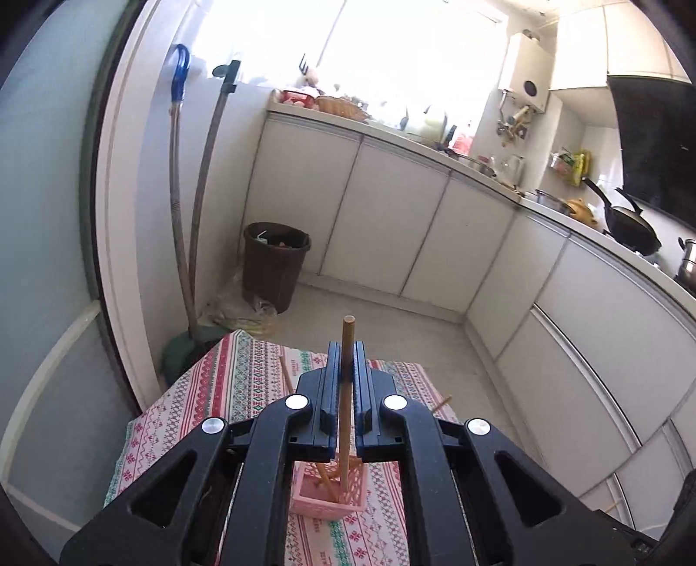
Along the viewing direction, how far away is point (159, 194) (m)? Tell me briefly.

Roughly 0.418 m from the viewpoint.

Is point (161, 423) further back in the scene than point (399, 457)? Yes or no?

Yes

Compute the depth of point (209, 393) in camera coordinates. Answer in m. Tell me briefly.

Maybe 0.377 m.

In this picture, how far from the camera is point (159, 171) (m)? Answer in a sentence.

The depth is 0.388 m.

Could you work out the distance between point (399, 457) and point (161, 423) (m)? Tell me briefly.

Straight line: 0.402 m.

